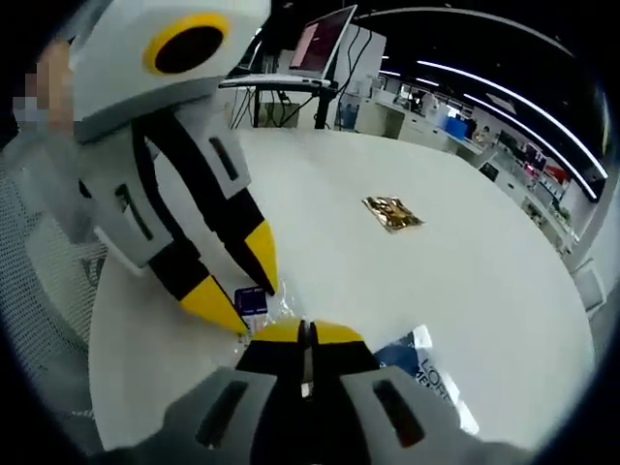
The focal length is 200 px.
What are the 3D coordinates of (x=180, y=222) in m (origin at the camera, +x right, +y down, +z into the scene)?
(-0.127, -0.009, 0.173)

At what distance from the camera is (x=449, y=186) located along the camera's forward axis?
37.0 centimetres

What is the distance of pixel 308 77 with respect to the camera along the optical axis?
16.58 inches

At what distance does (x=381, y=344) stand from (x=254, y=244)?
0.106m

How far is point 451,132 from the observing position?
188.6cm

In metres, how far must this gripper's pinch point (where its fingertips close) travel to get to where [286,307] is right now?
0.027

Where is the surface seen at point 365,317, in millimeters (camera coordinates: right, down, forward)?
(40, 61, 132)

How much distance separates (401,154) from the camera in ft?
1.513

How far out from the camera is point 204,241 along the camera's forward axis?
0.529 ft

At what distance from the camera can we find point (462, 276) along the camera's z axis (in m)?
0.173

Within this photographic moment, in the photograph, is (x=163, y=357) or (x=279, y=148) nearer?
(x=163, y=357)

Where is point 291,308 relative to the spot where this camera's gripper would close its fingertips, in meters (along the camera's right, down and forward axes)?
(-0.023, -0.003, 0.003)

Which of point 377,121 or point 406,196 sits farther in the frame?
point 377,121

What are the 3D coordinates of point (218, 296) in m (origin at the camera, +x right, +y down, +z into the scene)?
(-0.044, 0.032, 0.088)

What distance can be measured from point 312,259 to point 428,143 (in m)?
2.621

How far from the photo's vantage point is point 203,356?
93mm

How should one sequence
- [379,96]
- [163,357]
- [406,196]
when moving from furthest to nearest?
[379,96], [406,196], [163,357]

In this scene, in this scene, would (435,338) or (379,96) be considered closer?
(435,338)

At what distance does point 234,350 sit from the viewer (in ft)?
0.334

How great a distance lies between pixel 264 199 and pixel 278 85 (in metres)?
0.345

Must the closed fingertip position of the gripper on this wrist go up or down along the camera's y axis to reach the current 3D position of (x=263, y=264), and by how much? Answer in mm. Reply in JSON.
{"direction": "up", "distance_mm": 35}

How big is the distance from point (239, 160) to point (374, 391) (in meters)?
0.125

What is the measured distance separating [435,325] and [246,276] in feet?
0.511

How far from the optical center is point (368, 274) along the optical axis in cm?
16.2

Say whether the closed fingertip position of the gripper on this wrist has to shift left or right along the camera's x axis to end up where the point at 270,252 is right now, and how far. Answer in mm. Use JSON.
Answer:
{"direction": "left", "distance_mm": 34}

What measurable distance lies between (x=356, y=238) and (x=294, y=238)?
60 millimetres

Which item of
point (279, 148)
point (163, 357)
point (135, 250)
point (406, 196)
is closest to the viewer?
point (135, 250)
